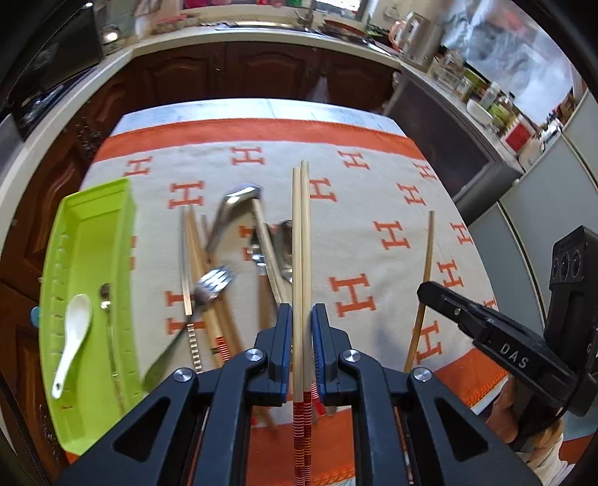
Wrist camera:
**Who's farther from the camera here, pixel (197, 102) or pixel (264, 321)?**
Pixel (197, 102) is farther.

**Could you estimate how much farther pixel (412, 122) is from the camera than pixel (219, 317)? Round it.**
Pixel (412, 122) sits 55 centimeters further back.

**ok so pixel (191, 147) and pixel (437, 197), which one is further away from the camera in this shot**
Pixel (437, 197), I'd say.

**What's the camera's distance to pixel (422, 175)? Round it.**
Somewhere near 39 centimeters.

